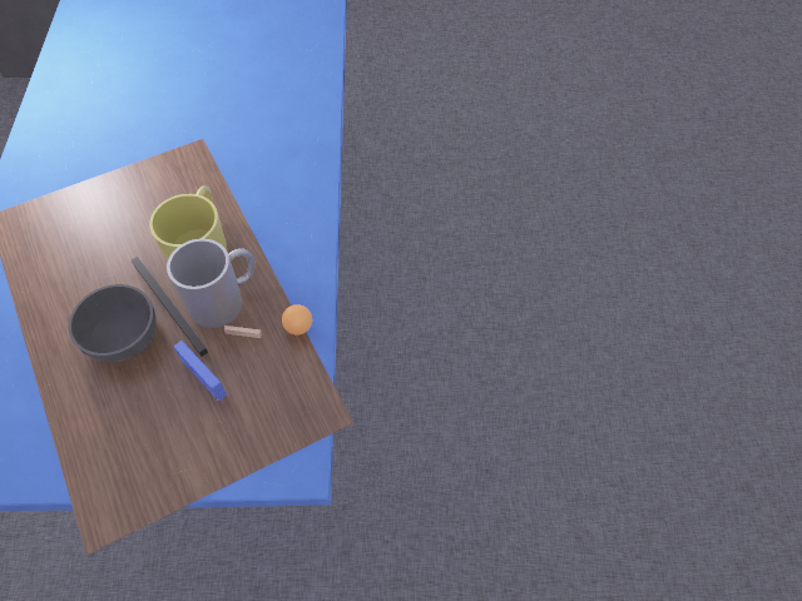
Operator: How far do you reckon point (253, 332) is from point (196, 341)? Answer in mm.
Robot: 81
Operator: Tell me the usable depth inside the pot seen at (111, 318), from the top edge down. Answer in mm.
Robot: 42
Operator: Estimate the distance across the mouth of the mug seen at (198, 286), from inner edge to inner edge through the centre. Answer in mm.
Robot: 74
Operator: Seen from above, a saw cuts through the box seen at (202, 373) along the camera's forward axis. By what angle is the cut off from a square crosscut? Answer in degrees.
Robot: 46
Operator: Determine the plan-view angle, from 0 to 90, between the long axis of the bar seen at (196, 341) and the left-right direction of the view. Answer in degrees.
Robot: 51
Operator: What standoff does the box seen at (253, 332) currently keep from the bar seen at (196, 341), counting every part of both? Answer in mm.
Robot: 35
